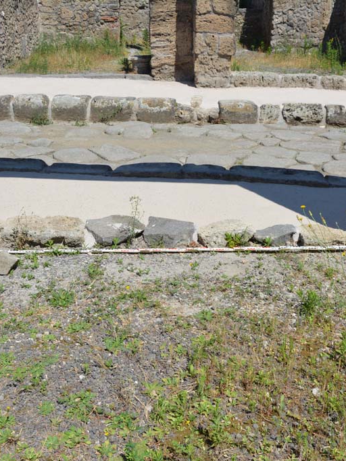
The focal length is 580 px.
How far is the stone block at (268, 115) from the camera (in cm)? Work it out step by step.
Opposite edges: (258, 113), (281, 113)
True size ≈ 34.3 cm
Size in pixels = 281 − 258 = 23 px
Distance from the camera = focal length × true size / size in pixels = 580 × 34.3 / 23 = 865.0 cm
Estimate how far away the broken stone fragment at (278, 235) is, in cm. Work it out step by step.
Opposite edges: (252, 236), (298, 234)
True size ≈ 35.9 cm
Size in pixels = √((298 − 252)² + (236 − 234)²) = 46 px
Distance from the camera = focal length × true size / size in pixels = 580 × 35.9 / 46 = 452.7 cm
